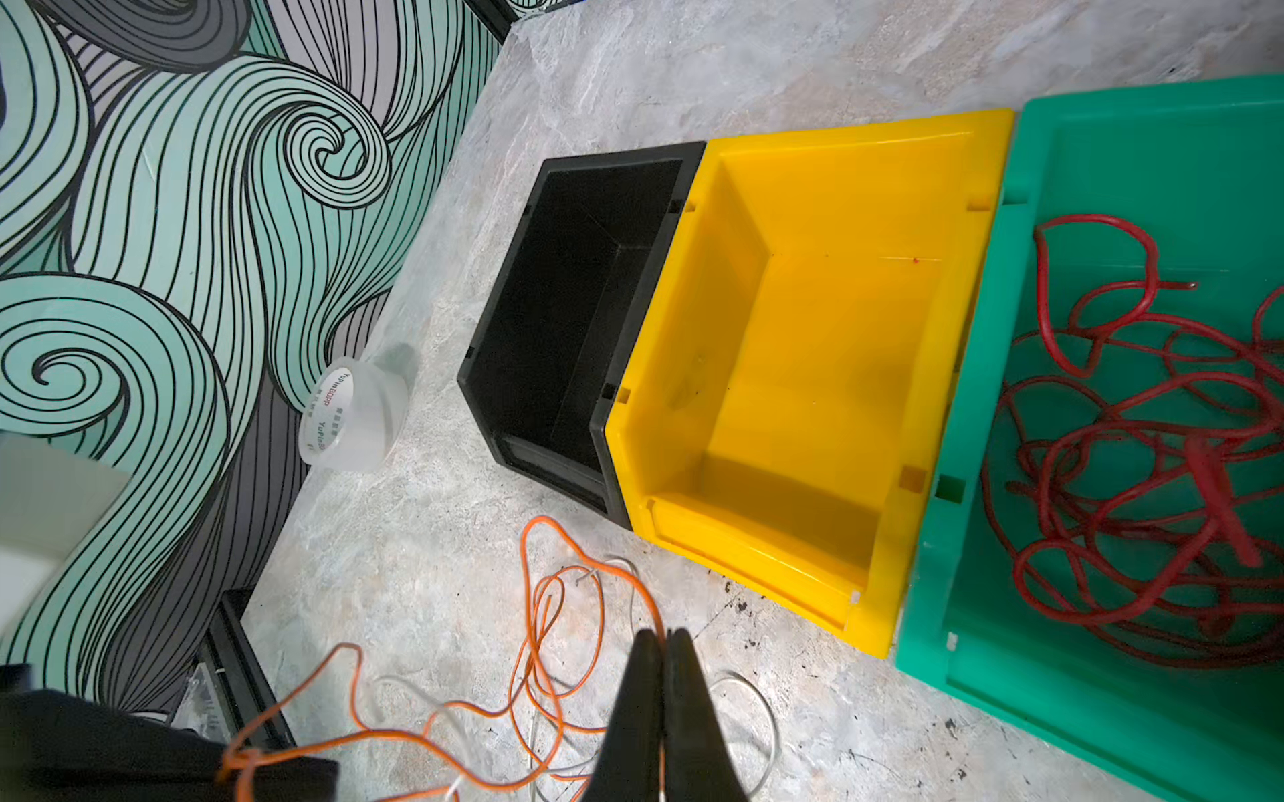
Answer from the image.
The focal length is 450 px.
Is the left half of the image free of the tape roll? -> no
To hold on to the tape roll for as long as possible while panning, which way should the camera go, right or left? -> left
